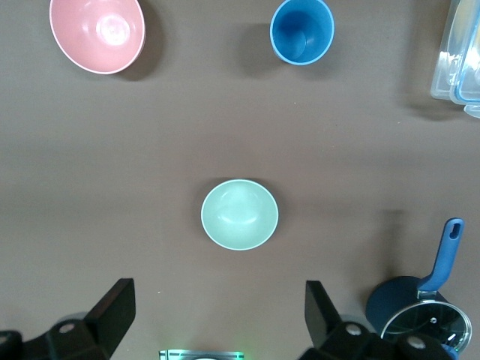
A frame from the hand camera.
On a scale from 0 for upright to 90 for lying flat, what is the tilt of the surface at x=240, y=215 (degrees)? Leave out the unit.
78
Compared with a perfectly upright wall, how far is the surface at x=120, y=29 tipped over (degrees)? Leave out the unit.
87
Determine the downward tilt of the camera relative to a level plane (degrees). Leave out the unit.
73
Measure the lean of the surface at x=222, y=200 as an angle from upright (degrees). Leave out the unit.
72
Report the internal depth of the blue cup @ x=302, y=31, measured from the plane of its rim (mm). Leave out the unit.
100
